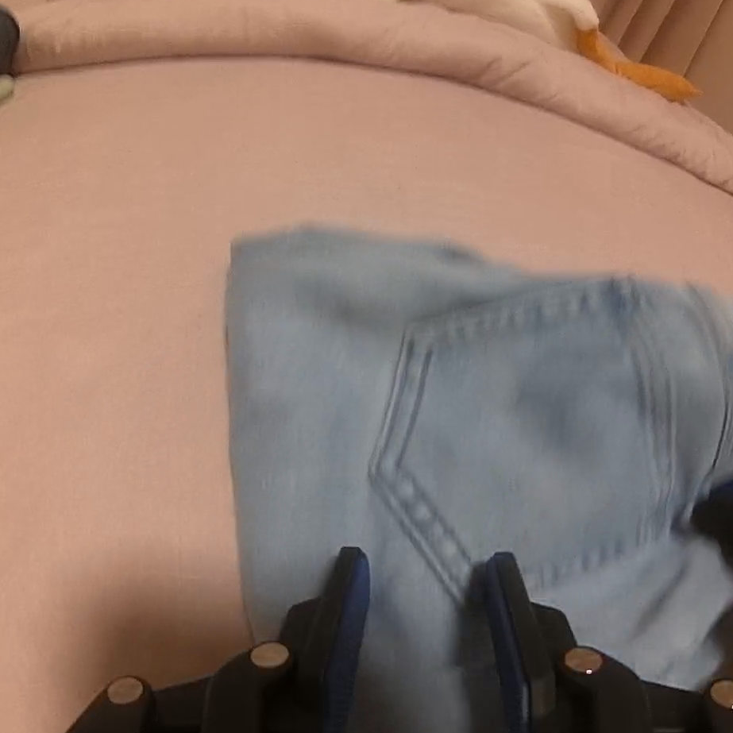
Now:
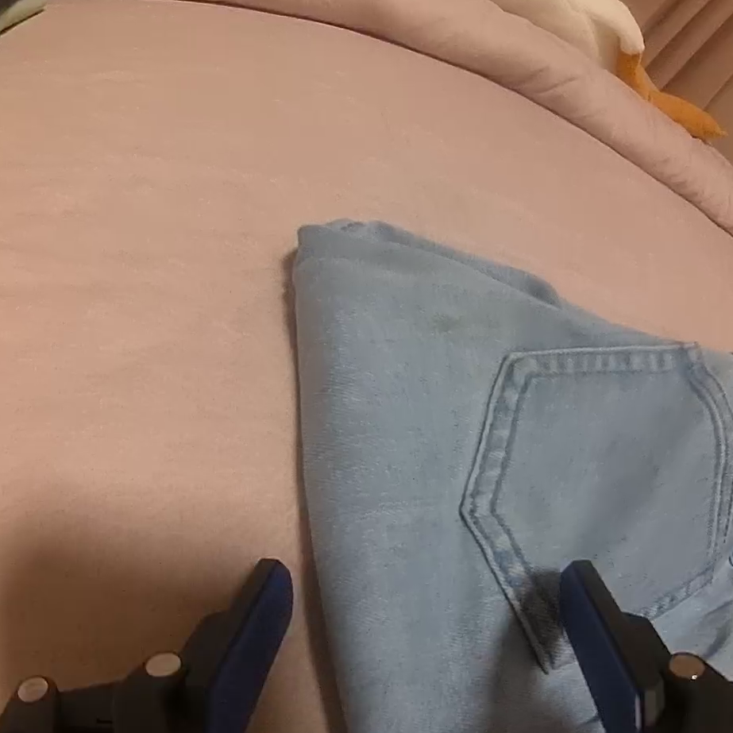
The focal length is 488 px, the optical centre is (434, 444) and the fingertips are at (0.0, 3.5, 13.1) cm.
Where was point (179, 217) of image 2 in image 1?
[134, 253]
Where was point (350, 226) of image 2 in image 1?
[276, 232]
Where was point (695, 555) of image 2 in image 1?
[637, 498]
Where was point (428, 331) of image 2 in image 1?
[336, 312]
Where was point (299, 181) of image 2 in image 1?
[244, 202]
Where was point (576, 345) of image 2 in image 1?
[478, 306]
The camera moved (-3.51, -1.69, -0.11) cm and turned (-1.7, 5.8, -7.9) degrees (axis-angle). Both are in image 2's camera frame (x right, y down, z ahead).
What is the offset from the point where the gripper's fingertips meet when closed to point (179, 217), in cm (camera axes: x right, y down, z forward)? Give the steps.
Same point in image 1: (134, 253)
Lens distortion: too large to triangulate
Depth by eye ≈ 15.1 cm
Right of the camera ≈ -9.7 cm
Down from the camera ≈ -8.5 cm
Offset = (right, down, depth) - fingertips = (-9.7, -8.5, 15.1) - (0.0, 3.5, 13.1) = (-9.7, -12.0, 2.0) cm
Between the fingers? no
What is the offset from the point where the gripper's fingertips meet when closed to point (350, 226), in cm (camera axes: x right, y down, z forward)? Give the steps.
Same point in image 1: (276, 232)
Lens distortion: too large to triangulate
Depth by eye ≈ 16.5 cm
Right of the camera ≈ -3.1 cm
Down from the camera ≈ -8.0 cm
Offset = (right, down, depth) - fingertips = (-3.1, -8.0, 16.5) - (0.0, 3.5, 13.1) = (-3.1, -11.5, 3.4) cm
Between the fingers? no
